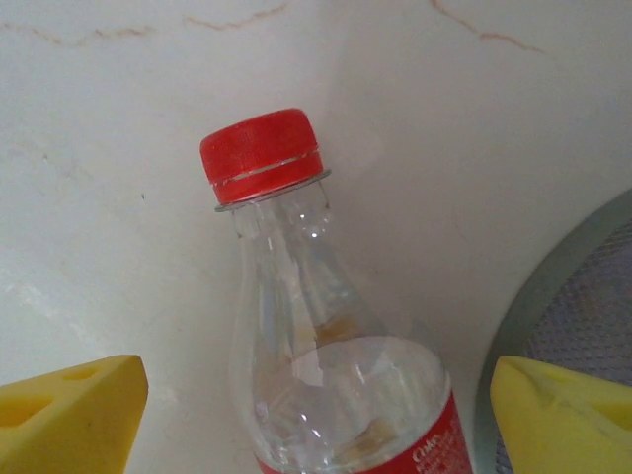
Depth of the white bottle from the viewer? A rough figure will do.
10 centimetres
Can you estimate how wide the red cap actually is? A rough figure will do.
2 centimetres
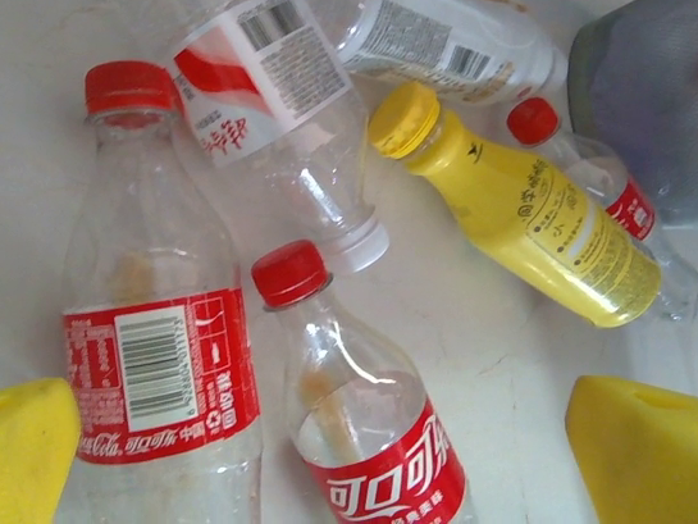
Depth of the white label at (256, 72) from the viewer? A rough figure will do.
18 centimetres
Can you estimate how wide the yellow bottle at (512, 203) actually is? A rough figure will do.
6 centimetres
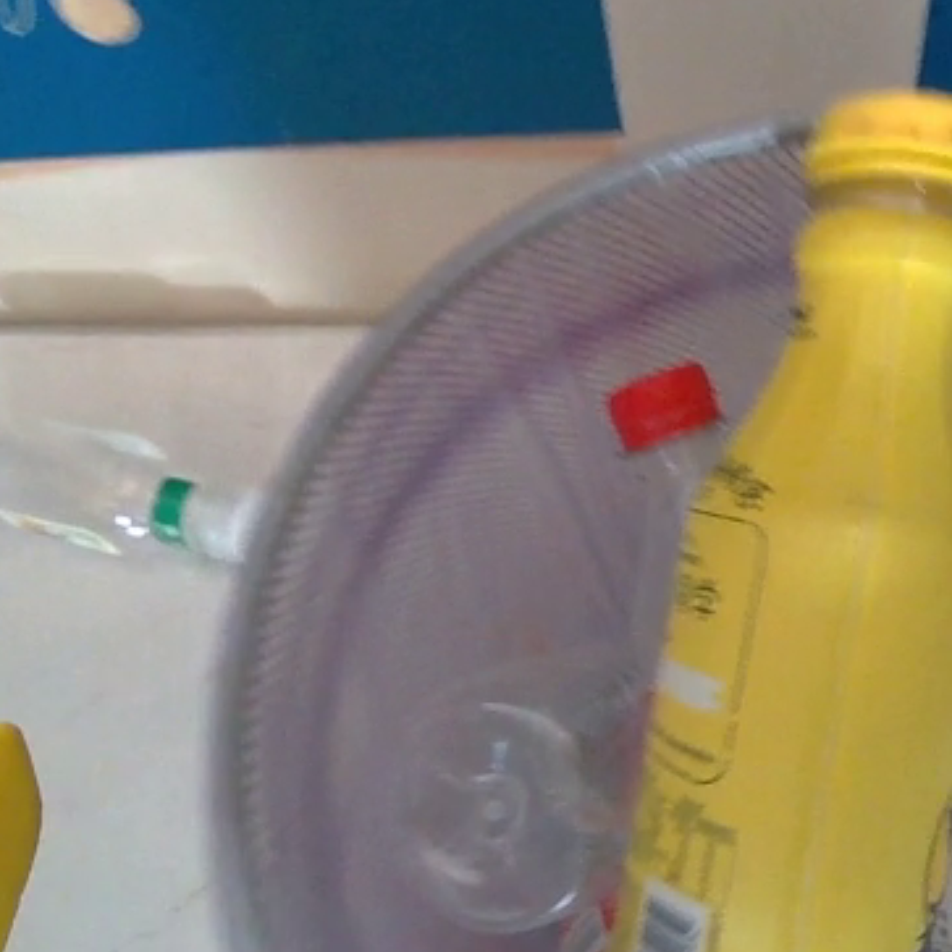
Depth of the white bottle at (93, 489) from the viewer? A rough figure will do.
54 centimetres
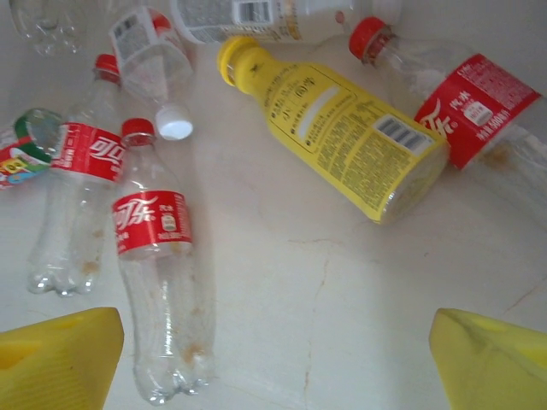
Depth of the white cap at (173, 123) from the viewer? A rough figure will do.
30 centimetres
